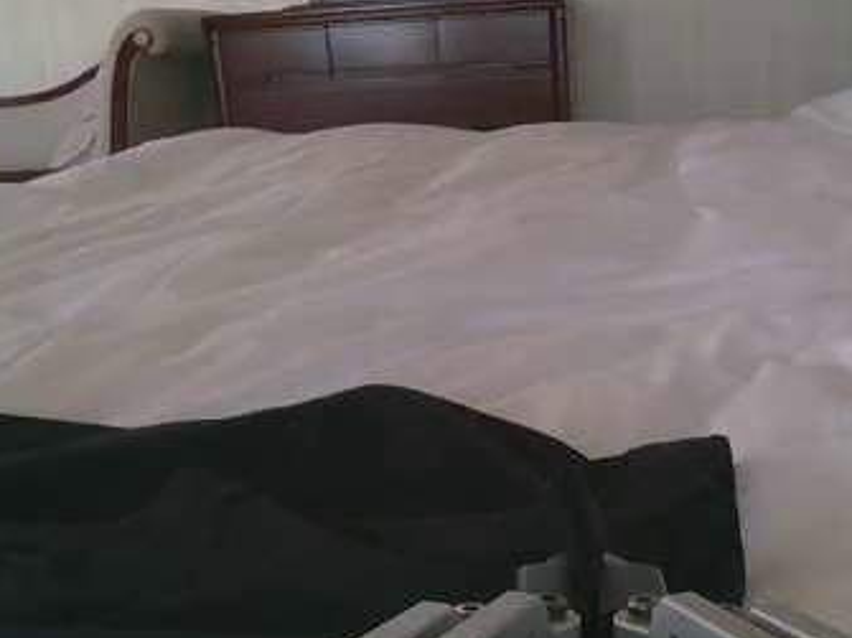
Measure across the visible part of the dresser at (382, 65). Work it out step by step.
True span: about 114.3 cm
Edges: (214, 73), (567, 57)
Apparent span = sqrt((567 - 214)^2 + (73 - 57)^2) = 353 px
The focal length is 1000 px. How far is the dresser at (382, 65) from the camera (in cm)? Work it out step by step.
Distance = focal length * true span / apparent span = 1000 * 114.3 / 353 = 323.8 cm
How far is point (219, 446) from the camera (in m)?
0.376
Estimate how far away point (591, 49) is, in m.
3.562
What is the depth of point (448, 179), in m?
1.105
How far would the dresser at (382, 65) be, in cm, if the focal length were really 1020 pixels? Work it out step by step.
Distance = focal length * true span / apparent span = 1020 * 114.3 / 353 = 330.3 cm
